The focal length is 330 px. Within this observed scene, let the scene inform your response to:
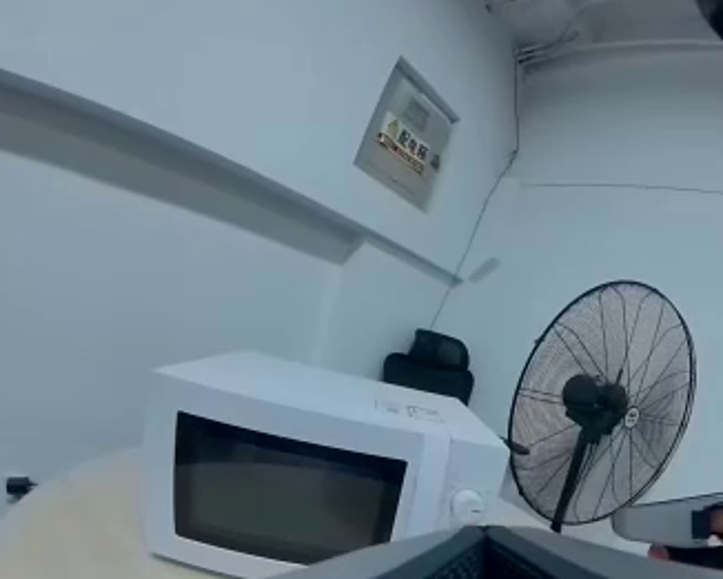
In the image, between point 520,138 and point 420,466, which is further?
point 520,138

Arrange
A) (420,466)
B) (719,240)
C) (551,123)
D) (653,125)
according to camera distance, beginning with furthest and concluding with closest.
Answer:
(551,123), (653,125), (719,240), (420,466)

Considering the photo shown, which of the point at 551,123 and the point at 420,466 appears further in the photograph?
the point at 551,123

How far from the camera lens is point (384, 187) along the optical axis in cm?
145.5

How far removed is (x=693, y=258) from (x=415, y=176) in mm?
1305

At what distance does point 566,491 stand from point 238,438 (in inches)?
40.04

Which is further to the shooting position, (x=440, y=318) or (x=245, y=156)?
(x=440, y=318)

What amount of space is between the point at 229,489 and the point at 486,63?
222.1 cm

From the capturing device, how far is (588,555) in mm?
55

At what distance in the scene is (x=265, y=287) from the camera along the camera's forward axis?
1.33 m

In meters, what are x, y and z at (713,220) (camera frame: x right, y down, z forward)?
(1.460, -0.411, 0.968)

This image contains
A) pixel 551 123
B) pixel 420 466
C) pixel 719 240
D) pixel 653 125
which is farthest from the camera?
pixel 551 123

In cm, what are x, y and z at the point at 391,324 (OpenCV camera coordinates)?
(13.7, 16.5, 159.7)

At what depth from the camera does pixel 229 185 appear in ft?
4.04

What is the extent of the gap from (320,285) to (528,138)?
1.51 meters

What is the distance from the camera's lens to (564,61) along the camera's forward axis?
180.3cm

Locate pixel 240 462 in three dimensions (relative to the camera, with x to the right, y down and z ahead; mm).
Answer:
(-148, 188, 361)

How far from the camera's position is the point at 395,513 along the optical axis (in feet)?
1.11

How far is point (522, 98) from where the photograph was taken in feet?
6.43

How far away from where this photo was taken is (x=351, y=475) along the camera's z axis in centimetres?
35.0

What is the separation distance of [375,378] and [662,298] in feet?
4.01

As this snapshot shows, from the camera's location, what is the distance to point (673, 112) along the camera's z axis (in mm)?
1221

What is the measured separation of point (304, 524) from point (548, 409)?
0.85 metres
